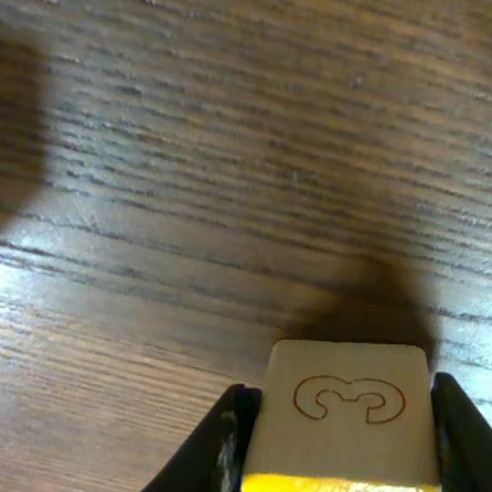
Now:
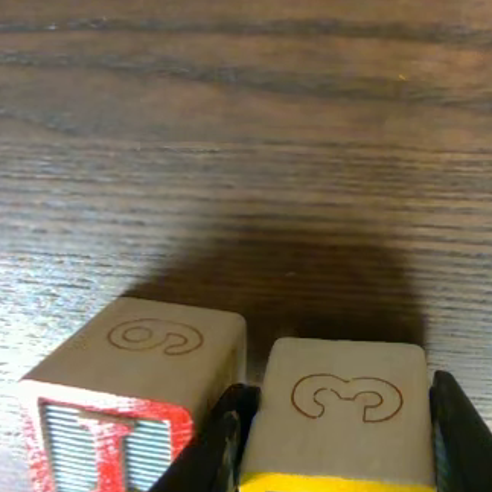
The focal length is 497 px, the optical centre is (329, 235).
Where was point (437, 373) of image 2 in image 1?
on the gripper
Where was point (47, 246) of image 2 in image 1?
out of view
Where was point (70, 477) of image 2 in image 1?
out of view
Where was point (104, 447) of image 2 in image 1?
out of view
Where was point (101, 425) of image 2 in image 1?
out of view
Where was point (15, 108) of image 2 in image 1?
out of view
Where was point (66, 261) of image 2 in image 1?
out of view
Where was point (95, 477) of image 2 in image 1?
out of view
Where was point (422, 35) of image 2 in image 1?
out of view
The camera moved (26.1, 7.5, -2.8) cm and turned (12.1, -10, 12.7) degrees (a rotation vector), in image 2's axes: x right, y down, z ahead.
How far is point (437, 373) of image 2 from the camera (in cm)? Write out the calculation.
Same point in image 1: it moves with the camera, so can't triangulate
Depth by eye ~ 9.6 cm
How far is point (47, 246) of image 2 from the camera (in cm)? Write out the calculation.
Same point in image 1: out of view, so can't triangulate
Depth by eye ~ 10.6 cm
